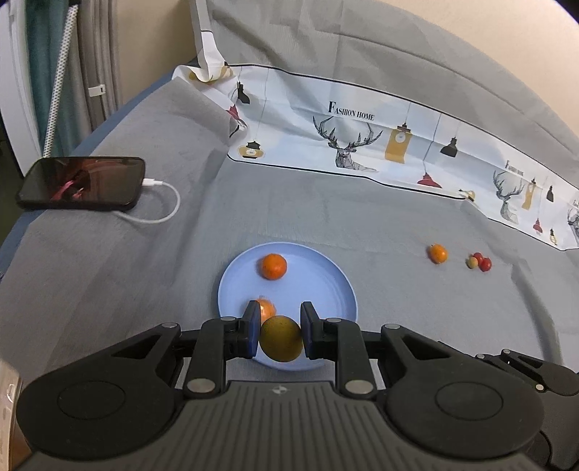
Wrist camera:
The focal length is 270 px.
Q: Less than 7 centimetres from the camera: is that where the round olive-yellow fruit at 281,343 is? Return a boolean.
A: false
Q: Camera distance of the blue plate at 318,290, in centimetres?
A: Its depth is about 39.6 centimetres.
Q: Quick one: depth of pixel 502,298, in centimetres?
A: 45.8 centimetres or so.
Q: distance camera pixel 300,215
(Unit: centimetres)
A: 50.1 centimetres from the camera.
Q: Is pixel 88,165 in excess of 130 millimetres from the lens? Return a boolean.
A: true
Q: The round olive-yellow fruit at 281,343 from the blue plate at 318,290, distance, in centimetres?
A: That's roughly 28.1 centimetres.
